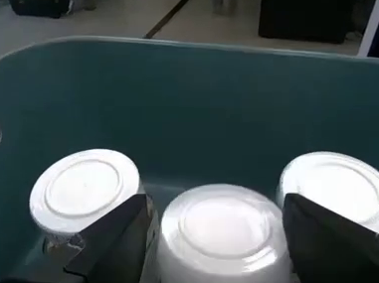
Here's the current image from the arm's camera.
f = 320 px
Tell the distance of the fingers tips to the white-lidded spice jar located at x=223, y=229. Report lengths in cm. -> 0.6cm.
